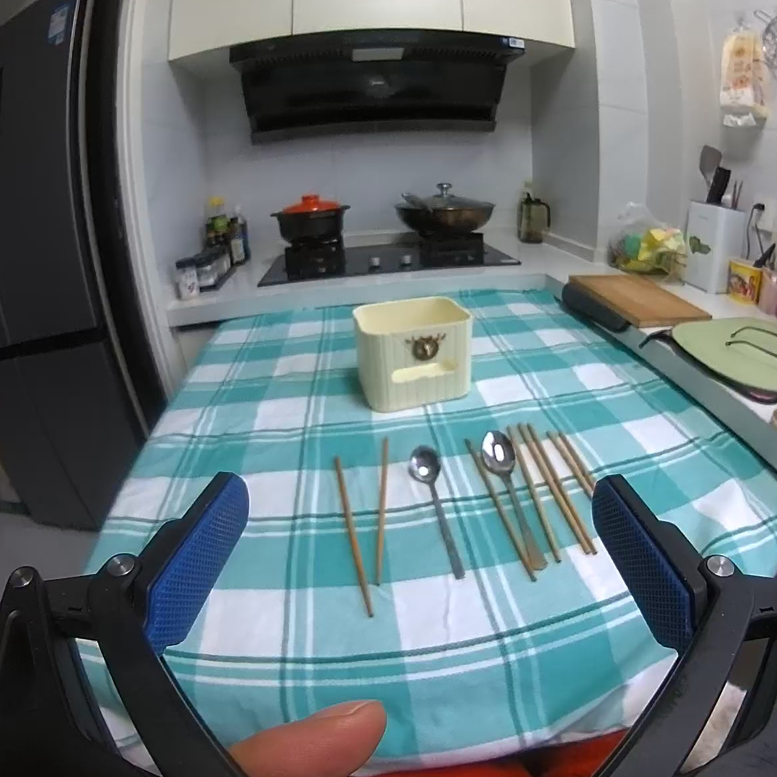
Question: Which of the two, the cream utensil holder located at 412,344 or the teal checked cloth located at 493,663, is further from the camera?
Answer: The cream utensil holder is more distant.

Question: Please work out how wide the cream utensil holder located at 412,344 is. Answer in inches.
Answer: About 6 in, judging by the image.

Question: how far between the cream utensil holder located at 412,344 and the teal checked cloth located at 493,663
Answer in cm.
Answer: ~40 cm

